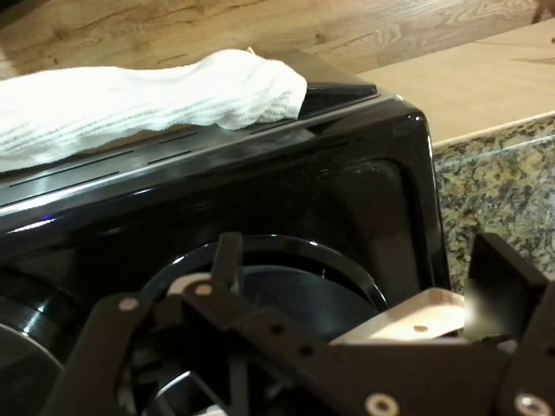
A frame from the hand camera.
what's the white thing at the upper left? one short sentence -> It's a white cloth, most likely a kitchen towel.
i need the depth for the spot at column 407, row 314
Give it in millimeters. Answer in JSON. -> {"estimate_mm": 185}
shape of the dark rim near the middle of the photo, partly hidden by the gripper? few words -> round, like a circle
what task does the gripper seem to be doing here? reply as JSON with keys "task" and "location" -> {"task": "handling or reaching for a light wooden item", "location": "over a stove"}
